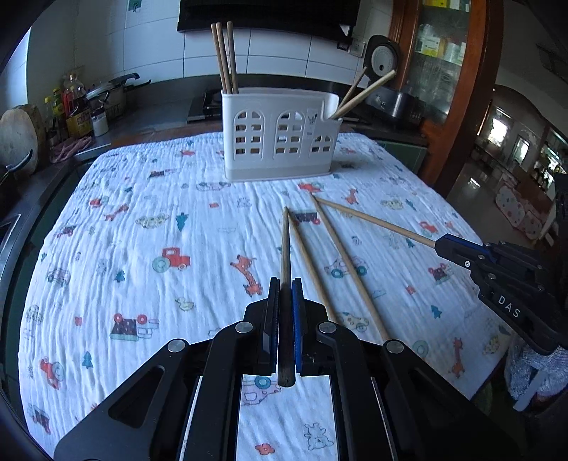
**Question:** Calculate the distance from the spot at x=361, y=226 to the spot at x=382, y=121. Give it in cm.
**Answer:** 91.5cm

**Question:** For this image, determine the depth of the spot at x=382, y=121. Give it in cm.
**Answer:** 93.1cm

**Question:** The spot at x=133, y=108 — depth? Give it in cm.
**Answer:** 78.3cm

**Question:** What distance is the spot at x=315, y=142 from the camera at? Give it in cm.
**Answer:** 33.4cm

